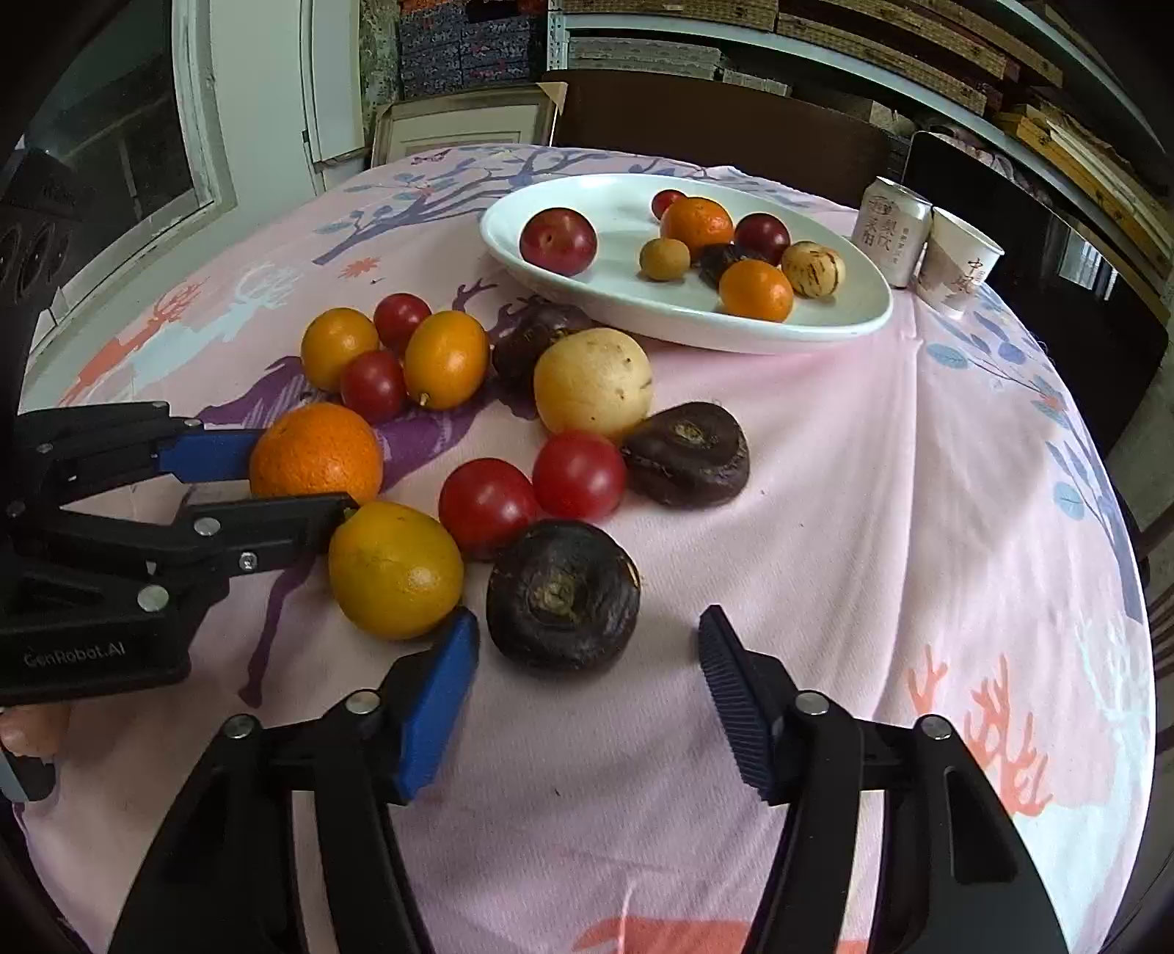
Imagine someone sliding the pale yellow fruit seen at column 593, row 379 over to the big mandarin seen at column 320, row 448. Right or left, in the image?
left
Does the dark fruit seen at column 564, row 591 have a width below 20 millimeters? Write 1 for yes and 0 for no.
0
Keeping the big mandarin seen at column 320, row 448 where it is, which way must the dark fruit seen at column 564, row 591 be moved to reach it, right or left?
left
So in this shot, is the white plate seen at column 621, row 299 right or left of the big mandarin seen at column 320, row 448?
right
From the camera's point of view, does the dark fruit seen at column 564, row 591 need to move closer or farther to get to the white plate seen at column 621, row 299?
farther
